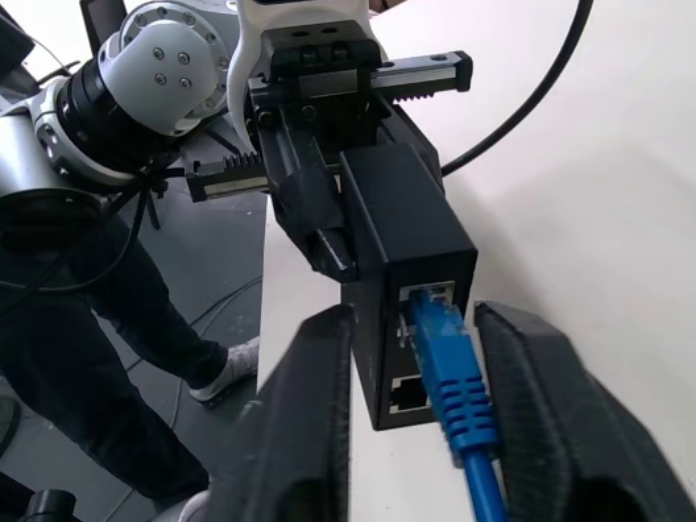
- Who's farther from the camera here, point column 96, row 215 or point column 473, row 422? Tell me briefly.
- Point column 96, row 215 sits farther back.
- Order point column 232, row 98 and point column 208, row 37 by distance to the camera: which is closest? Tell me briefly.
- Point column 232, row 98 is in front.
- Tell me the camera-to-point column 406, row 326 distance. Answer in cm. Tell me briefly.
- It's 10.5 centimetres away.
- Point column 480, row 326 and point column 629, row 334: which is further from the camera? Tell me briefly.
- My answer is point column 629, row 334.
